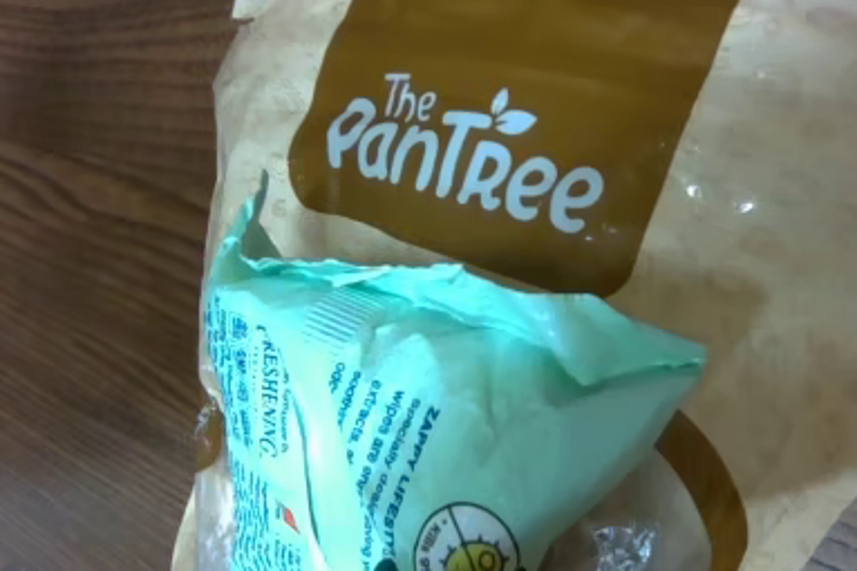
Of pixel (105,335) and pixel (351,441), pixel (105,335) is lower.
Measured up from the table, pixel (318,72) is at 2.2 centimeters.
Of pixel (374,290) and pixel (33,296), pixel (374,290) is higher.
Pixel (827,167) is 2.1 centimeters above the table.
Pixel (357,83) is 2.4 centimeters above the table.
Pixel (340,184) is 2.9 centimeters above the table.
